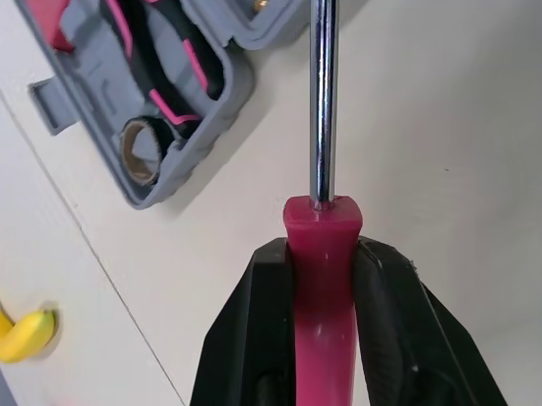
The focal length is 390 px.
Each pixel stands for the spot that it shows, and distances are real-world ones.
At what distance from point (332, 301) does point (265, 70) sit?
0.13 meters

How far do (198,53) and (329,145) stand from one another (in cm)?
11.9

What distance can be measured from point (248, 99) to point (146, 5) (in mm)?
85

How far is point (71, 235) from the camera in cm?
35.6

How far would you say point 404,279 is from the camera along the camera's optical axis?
7.2 cm

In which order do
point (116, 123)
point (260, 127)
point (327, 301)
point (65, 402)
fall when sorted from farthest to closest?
1. point (65, 402)
2. point (116, 123)
3. point (260, 127)
4. point (327, 301)

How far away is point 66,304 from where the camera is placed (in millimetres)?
394

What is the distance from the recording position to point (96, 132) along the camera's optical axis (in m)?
0.25

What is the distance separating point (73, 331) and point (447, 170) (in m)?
0.40

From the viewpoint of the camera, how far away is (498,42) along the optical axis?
5.01 inches

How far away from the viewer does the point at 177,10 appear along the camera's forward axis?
18.7 centimetres

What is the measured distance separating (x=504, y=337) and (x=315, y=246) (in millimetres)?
107

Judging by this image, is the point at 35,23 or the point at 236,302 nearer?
the point at 236,302

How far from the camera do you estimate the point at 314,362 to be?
98 millimetres

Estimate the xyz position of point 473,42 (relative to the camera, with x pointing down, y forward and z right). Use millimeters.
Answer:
(-56, 132, 70)

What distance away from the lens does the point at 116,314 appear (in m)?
0.33

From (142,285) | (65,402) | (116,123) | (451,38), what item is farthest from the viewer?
(65,402)

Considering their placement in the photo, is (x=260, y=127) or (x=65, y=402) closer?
(x=260, y=127)

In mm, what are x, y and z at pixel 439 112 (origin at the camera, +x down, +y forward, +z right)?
(-34, 142, 63)

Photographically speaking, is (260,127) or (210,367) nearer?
(210,367)

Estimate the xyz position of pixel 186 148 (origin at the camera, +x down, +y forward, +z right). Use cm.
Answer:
(-2.8, 20.1, -4.3)

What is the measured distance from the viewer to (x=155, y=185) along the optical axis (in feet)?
0.73

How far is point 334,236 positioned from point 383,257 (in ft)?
0.04
